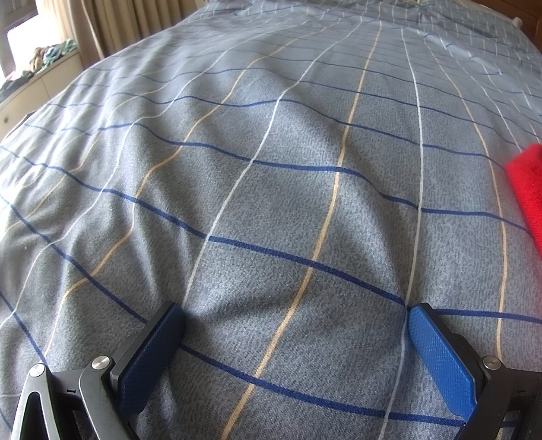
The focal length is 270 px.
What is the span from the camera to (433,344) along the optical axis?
0.217 ft

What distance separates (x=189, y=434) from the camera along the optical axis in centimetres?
6.3

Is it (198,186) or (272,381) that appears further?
(198,186)

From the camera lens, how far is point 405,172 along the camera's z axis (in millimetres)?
126

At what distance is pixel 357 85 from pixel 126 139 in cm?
18.1

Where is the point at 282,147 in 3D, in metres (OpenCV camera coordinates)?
(0.006, -0.040, 0.143)

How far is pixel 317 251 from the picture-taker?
102 mm

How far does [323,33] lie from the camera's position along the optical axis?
33.9 centimetres

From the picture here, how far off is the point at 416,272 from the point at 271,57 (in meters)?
0.238

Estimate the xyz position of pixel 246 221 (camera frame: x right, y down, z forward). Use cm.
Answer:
(-1.1, 0.1, 11.5)

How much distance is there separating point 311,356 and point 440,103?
0.216 m

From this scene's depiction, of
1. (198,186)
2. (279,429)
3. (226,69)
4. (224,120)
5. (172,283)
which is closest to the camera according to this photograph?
(279,429)

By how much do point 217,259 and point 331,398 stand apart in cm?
6.6

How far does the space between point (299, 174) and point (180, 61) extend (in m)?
0.262

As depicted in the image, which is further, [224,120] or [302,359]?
[224,120]

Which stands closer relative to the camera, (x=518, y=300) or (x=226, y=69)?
(x=518, y=300)

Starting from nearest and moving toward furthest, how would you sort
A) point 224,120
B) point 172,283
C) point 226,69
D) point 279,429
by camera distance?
point 279,429
point 172,283
point 224,120
point 226,69

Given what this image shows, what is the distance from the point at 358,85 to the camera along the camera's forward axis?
0.191 m

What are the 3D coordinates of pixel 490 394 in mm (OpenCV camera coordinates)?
(54, 44, 38)

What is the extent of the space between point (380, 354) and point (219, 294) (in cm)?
6.0

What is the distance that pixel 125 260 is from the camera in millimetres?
107

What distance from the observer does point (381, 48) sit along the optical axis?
0.292 metres

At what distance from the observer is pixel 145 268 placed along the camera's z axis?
4.07 inches
